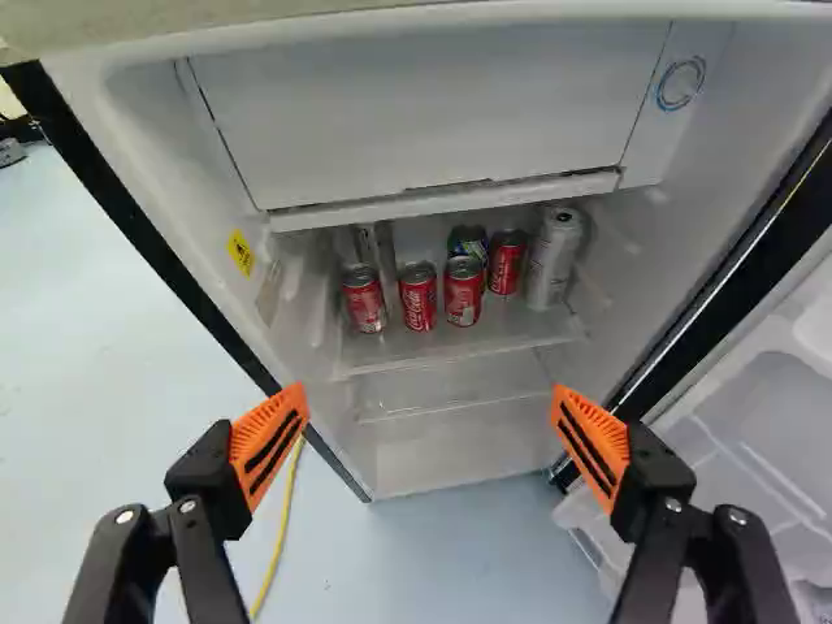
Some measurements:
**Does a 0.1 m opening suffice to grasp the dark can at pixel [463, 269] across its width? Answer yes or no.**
Yes

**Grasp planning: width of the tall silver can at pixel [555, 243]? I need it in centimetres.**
6.4 cm

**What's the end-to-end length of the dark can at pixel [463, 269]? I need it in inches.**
4.3 in

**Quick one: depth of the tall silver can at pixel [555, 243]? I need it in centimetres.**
42.2 cm

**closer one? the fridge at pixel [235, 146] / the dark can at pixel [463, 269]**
The fridge

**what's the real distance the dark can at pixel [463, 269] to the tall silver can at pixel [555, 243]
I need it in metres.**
0.129 m

